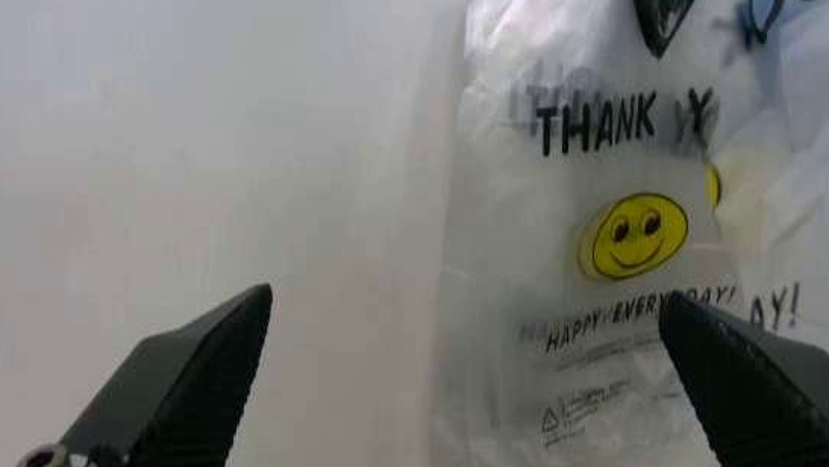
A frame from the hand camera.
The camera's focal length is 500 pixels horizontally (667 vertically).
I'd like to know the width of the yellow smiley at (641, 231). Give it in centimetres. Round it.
7 cm

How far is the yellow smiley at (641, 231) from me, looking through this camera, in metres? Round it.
The camera is 0.47 m from the yellow smiley at (641, 231).

